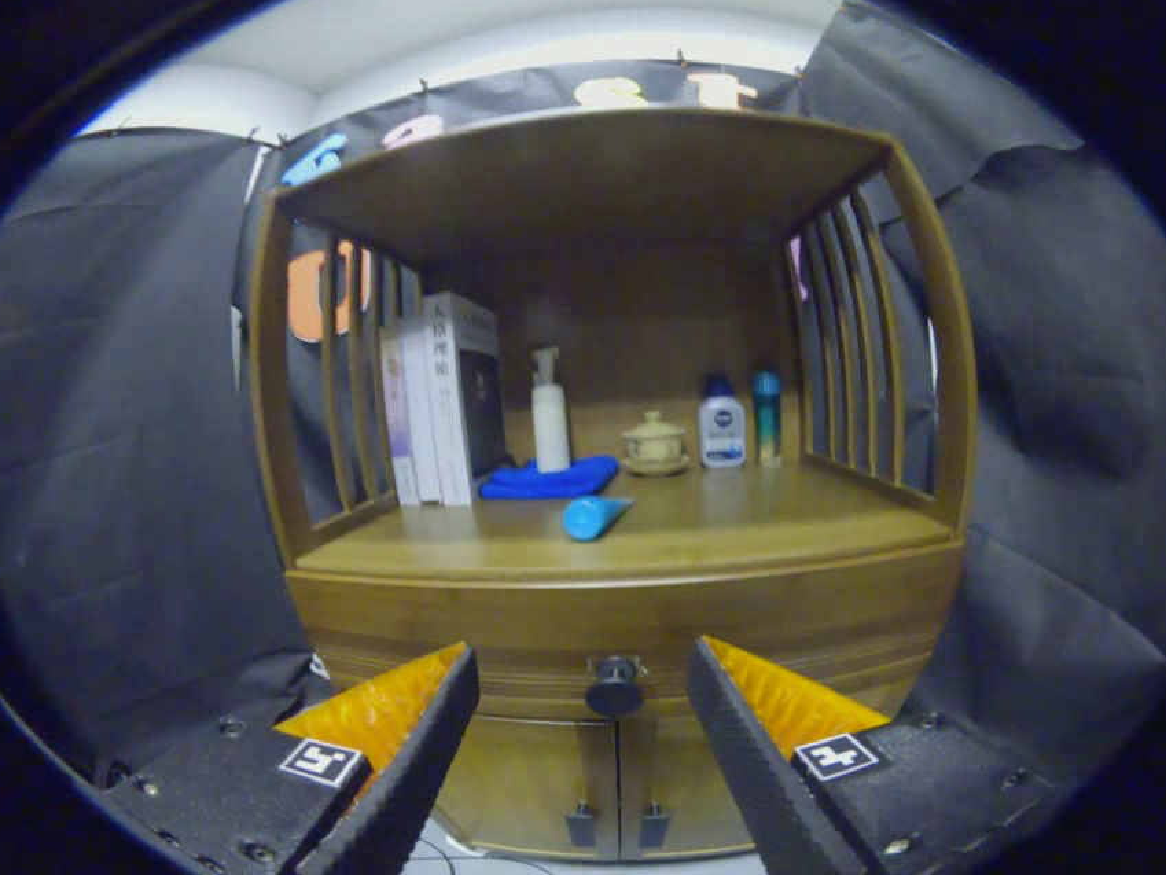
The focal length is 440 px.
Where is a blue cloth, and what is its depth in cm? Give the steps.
Position in the image: (519, 484)
Edges: (483, 483), (615, 475)
Apparent size = √((615 - 483)² + (483 - 475)²) = 132 px
Real size ≈ 15.3 cm
Depth = focal length · real size / apparent size = 440 · 15.3 / 132 = 51.0 cm
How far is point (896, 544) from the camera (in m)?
0.252
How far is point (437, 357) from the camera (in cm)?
44.5
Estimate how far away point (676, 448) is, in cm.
53.5
